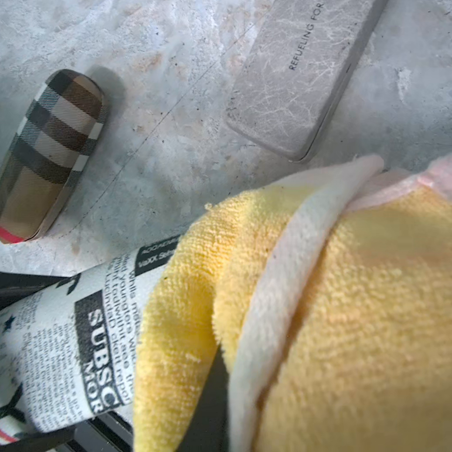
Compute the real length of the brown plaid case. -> 16.7 cm
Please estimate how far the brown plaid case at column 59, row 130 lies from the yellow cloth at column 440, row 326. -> 29.9 cm
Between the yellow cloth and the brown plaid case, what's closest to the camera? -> The yellow cloth
